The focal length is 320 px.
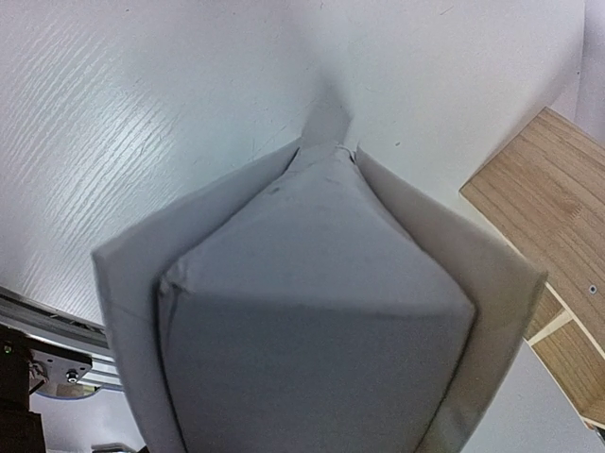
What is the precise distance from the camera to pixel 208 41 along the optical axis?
0.526 ft

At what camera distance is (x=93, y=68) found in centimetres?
14.1

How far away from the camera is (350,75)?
21.2cm

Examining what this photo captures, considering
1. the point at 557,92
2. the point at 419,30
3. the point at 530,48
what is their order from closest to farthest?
the point at 419,30
the point at 530,48
the point at 557,92

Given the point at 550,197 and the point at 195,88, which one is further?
the point at 550,197

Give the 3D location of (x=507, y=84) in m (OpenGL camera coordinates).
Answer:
(0.237, 0.152, -0.282)

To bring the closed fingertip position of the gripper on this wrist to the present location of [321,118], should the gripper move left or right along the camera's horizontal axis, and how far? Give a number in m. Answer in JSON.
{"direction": "right", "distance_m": 0.021}

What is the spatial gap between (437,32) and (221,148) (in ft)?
0.635

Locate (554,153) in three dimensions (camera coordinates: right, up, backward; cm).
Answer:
(33.8, 8.8, -31.7)

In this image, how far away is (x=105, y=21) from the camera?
0.127 meters

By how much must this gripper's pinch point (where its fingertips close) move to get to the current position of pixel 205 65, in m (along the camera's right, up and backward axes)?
(-0.052, 0.145, -0.077)

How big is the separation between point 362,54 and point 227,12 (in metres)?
0.100

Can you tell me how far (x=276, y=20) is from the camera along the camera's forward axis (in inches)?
6.57

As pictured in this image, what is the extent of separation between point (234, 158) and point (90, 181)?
0.337 ft

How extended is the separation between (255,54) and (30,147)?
0.502ft

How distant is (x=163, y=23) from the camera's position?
142mm

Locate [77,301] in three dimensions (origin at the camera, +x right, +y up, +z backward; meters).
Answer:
(-0.199, -0.074, -0.243)

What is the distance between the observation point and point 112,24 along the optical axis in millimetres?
130

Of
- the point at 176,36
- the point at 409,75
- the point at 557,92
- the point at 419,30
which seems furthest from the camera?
the point at 557,92

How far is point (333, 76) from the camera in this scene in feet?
0.683

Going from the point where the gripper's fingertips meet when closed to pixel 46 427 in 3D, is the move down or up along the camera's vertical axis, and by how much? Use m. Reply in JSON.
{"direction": "down", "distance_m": 0.324}

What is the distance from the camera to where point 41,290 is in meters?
0.217

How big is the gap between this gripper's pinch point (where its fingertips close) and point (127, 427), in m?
0.609

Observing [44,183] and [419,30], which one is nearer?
[44,183]

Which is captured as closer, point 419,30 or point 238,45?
point 238,45

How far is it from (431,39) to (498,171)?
0.225m

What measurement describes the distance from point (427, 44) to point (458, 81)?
0.202 feet
